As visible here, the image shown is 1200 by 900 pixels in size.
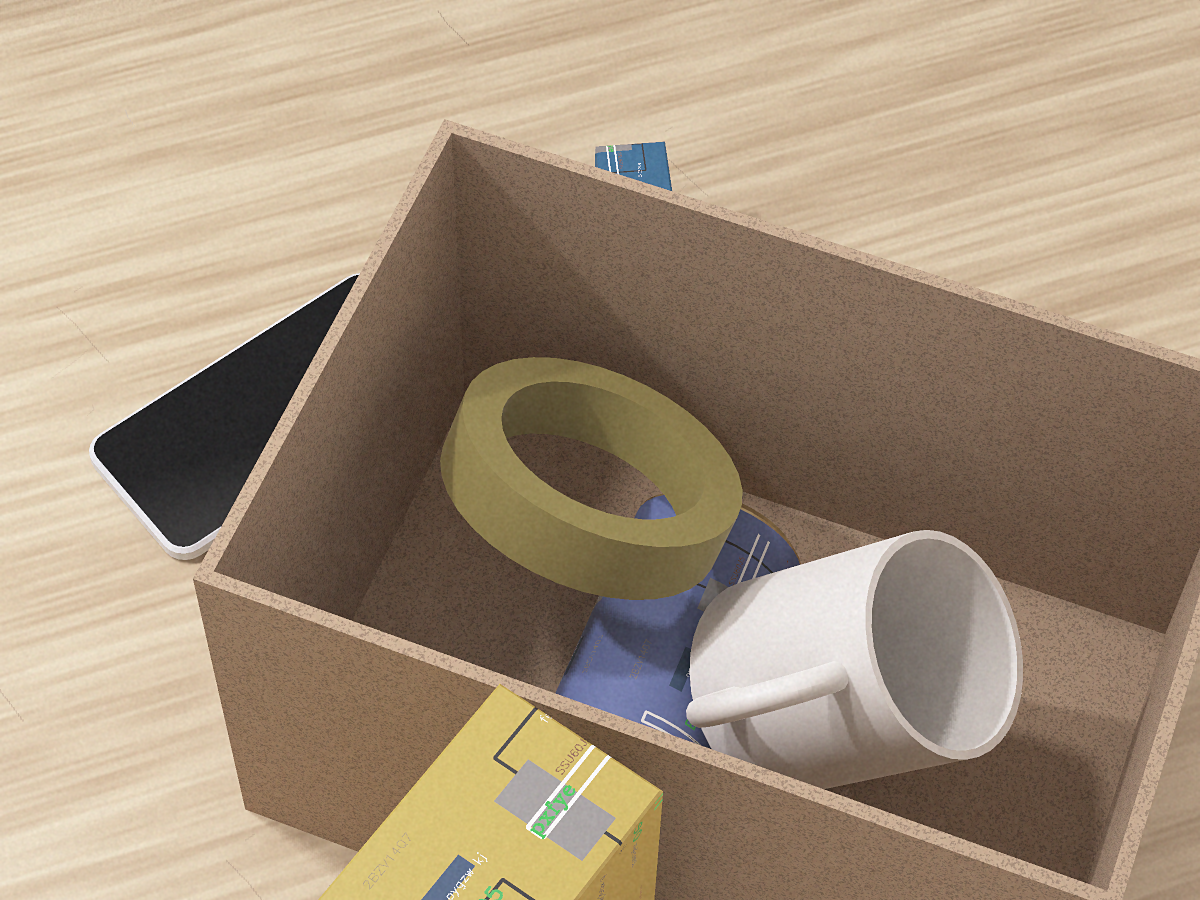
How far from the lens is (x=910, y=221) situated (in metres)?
1.134

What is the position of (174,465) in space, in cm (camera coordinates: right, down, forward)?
(-16.7, 0.6, 105.4)

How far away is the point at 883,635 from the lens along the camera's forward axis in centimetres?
96.5

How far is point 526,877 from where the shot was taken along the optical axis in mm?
743

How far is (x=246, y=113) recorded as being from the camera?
1.161 meters

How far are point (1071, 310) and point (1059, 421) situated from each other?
0.180 meters

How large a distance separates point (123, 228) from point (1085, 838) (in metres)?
0.468

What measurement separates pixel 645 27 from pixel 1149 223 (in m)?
0.238

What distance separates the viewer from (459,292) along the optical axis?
101.9 cm

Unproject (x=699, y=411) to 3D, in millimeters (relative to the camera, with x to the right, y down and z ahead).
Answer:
(38, -15, 1023)

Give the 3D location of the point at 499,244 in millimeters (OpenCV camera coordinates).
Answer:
(-37, -75, 983)

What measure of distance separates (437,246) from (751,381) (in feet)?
0.416

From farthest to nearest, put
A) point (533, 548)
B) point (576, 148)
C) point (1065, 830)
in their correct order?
point (576, 148)
point (1065, 830)
point (533, 548)

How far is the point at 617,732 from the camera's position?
815mm

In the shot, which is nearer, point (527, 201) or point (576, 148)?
point (527, 201)

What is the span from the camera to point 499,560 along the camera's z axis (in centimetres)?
103.9

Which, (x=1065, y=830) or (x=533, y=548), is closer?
(x=533, y=548)

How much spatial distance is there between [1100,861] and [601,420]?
0.236 meters

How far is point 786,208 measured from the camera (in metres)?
1.137

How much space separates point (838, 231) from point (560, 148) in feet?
0.411

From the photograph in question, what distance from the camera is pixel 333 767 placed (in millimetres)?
921

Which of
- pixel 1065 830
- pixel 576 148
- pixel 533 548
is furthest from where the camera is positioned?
pixel 576 148
